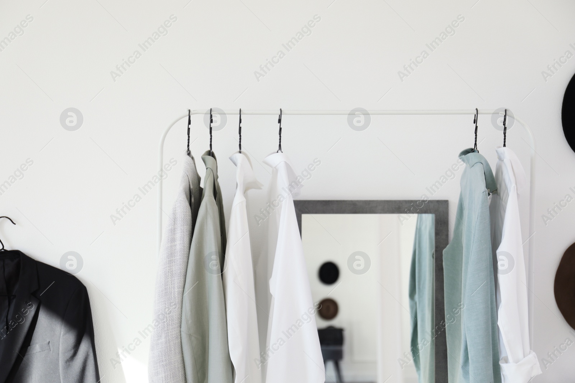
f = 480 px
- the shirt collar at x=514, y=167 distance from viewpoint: 1.20 metres
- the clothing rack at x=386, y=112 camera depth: 1.33 metres
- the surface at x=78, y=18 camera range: 1.51 metres
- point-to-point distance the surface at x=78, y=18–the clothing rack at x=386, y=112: 1.02 metres
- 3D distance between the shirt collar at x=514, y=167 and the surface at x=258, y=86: 0.78 metres
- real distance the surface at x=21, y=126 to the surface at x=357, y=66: 1.08 metres
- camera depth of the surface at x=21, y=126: 1.51 metres
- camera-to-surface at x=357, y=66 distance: 1.50 metres
